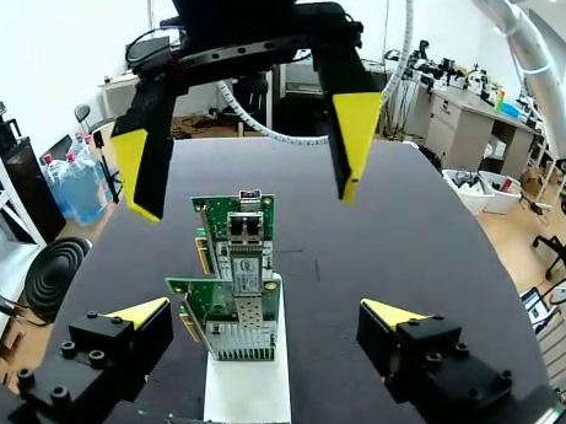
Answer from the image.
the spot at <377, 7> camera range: 206 cm.
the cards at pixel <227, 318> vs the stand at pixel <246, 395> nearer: The cards.
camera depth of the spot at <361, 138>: 10 cm.
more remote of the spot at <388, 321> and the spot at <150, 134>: The spot at <150, 134>.
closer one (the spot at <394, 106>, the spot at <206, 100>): The spot at <394, 106>.
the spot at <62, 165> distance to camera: 128 cm.
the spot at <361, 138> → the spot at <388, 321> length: 7 cm.
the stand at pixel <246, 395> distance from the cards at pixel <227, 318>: 11 cm.
